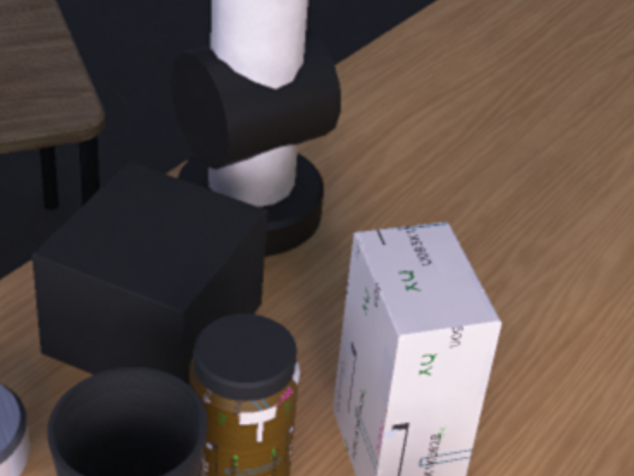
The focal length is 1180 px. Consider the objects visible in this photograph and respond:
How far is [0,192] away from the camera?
7.634 feet

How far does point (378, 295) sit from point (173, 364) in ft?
0.57

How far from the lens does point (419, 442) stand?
28.50 inches

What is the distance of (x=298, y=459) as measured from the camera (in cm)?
79.2

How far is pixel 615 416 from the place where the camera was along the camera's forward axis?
0.84 m

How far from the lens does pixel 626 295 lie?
3.077 feet

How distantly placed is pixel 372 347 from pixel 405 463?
7.9cm

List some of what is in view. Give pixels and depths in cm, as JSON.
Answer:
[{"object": "box", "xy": [412, 366], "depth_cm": 67.6}, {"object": "jar", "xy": [245, 413], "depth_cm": 68.5}]

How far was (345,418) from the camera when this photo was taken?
794 mm

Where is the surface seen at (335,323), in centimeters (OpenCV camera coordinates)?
(1.4, 6.4, 89.1)

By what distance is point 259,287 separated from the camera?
88.1 centimetres

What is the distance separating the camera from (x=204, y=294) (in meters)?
0.78

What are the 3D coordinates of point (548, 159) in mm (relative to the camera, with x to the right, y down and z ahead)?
(212, -71, 1072)
